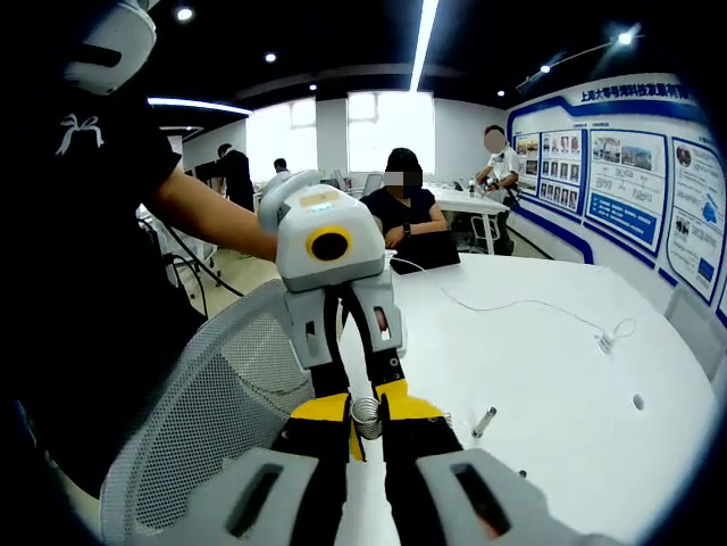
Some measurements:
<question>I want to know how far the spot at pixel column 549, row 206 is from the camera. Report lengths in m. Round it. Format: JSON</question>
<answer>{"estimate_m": 2.57}</answer>
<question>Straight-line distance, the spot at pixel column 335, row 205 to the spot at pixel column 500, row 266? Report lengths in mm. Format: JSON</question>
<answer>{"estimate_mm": 723}</answer>
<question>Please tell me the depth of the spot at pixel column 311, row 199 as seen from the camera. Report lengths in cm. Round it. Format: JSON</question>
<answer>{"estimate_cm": 14}</answer>
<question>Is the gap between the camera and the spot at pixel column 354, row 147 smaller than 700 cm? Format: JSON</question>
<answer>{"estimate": true}</answer>
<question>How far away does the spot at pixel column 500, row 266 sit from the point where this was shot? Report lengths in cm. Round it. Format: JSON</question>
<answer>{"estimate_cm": 70}</answer>
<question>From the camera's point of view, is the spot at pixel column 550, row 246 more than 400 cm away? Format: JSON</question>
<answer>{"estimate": false}</answer>
